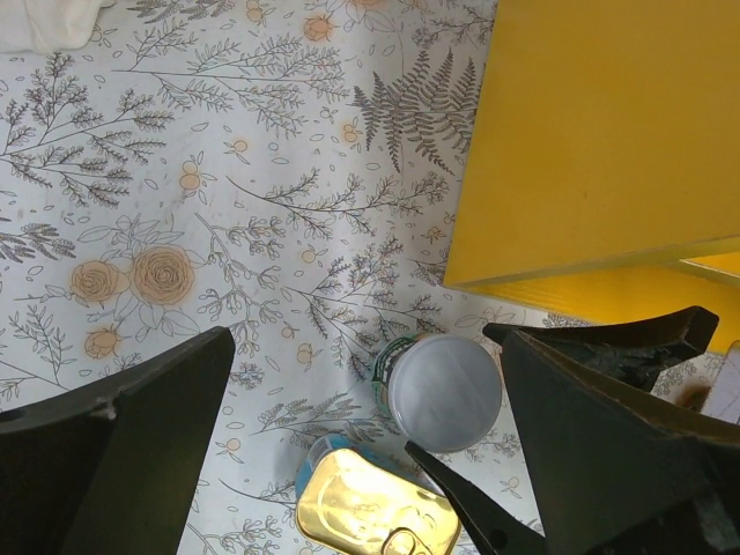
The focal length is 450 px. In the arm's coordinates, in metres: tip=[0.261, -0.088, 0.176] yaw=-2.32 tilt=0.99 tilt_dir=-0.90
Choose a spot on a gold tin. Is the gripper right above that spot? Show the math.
Gold tin: pixel (359, 509)
Going straight down, the gripper lands at: (309, 333)
Gap right in the image ≈ 0.025 m
Gap up in the image ≈ -0.102 m
Image right, in the arm's axes = (cos(yaw), sin(yaw)) = (cos(-2.32), sin(-2.32)) = (-0.681, -0.732)
Image up, in the arm's axes = (-sin(yaw), cos(yaw)) = (0.732, -0.681)
Move = gap right × image right + gap up × image up = 0.025 × (-0.681, -0.732) + (-0.102) × (0.732, -0.681) = (-0.092, 0.051) m
Target = tip + move = (0.261, -0.088) + (-0.092, 0.051) = (0.169, -0.037) m
Length of the move = √((-0.092)² + 0.051²) = 0.105 m
Lined up (within 0.02 m)? 0.105 ≥ 0.02, so no
